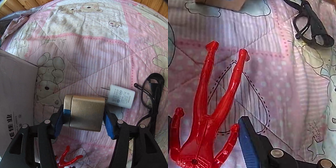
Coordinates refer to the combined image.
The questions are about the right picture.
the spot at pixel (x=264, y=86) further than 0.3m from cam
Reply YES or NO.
NO
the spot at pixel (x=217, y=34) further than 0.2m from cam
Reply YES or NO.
NO
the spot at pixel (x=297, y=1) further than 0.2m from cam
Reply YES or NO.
YES
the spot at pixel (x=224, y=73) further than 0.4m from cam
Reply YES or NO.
NO
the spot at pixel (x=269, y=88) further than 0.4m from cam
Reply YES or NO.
NO
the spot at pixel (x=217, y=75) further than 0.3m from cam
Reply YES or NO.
NO
